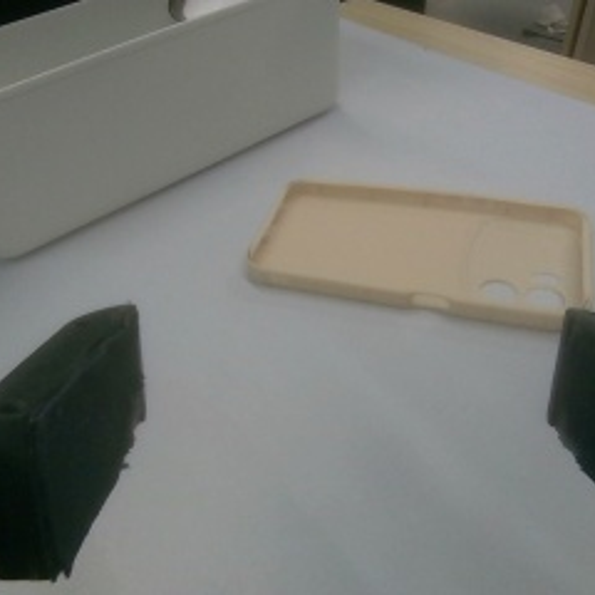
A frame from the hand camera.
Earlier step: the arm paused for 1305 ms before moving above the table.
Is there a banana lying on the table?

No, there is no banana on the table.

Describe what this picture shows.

Two dark gripper fingers are open over a white-covered table with a beige phone case and a white box on it.

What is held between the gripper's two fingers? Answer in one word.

Nothing

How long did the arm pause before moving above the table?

The arm paused for 1305 ms.

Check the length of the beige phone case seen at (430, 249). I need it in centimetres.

17.0cm

